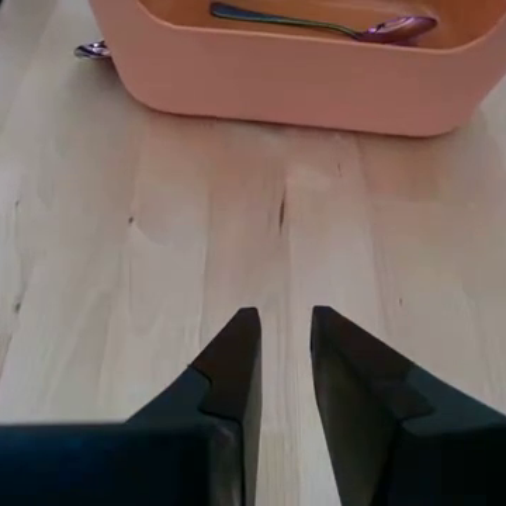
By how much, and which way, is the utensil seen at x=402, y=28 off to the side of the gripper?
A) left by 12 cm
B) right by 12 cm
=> B) right by 12 cm
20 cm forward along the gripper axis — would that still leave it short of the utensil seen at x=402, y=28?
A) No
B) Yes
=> B) Yes
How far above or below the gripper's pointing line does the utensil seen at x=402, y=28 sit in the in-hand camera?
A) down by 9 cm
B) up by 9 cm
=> B) up by 9 cm
